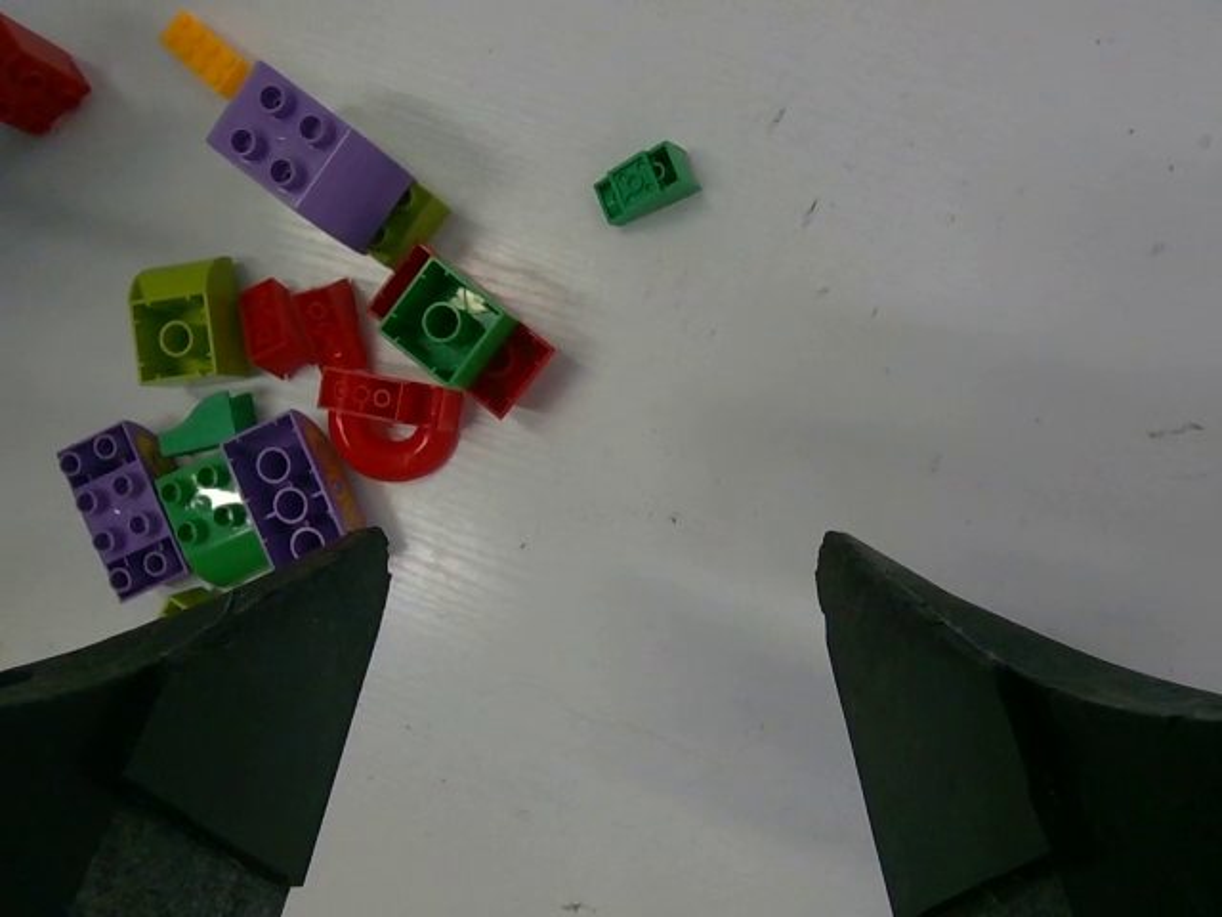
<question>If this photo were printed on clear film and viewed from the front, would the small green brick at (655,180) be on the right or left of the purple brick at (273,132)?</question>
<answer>right</answer>
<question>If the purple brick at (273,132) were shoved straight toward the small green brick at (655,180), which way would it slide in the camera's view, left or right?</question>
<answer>right</answer>
